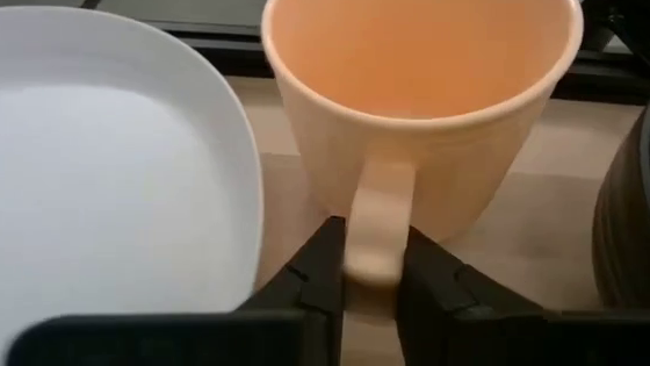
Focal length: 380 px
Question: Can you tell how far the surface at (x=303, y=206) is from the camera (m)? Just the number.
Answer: 0.176

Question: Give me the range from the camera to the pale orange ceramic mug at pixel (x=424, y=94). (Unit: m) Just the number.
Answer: 0.164

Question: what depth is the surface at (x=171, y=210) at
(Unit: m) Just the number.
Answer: 0.177

